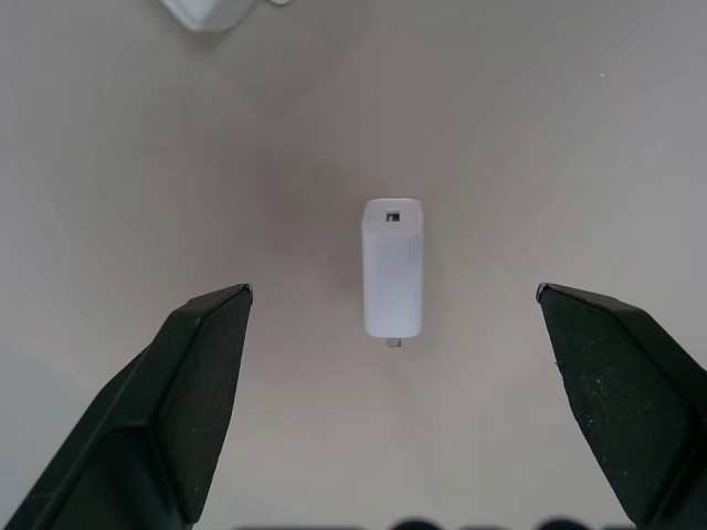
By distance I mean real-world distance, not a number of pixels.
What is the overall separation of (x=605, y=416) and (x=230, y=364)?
7.2 centimetres

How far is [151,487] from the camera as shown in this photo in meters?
0.062

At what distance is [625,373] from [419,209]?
3.84 inches

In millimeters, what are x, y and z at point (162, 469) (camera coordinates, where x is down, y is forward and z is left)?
(29, 61, 27)

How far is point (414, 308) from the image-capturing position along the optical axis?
155 millimetres

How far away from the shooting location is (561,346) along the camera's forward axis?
0.095 metres

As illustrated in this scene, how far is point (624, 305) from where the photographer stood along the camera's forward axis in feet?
0.263

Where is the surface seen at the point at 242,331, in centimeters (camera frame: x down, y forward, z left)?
(1.5, 10.0, 2.5)

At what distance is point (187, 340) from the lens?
0.226 feet

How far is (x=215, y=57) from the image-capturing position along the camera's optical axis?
0.154 m

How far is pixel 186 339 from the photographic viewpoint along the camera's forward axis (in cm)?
6.9

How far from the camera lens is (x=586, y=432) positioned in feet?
0.278

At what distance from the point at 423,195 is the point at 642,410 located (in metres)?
0.112

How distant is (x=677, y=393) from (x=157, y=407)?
0.073 m

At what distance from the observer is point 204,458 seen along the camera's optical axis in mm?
73

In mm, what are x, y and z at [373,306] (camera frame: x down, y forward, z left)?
(14, 156, -7)
